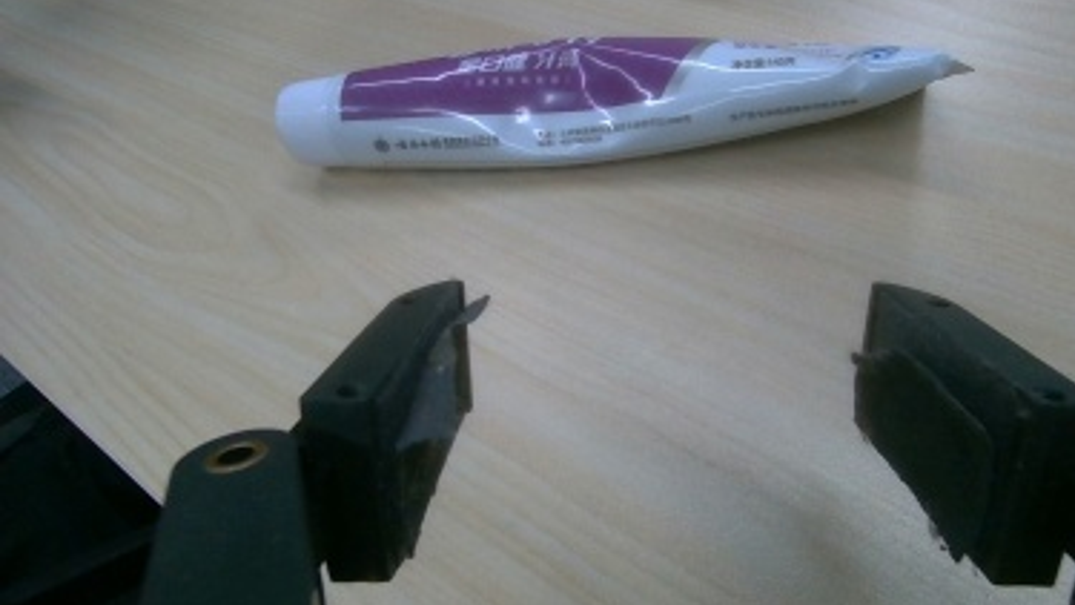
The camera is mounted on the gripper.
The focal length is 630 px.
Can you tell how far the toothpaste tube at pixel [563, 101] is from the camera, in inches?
7.2
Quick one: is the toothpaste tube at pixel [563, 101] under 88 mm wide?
Yes.
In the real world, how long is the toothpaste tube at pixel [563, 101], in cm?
19.5
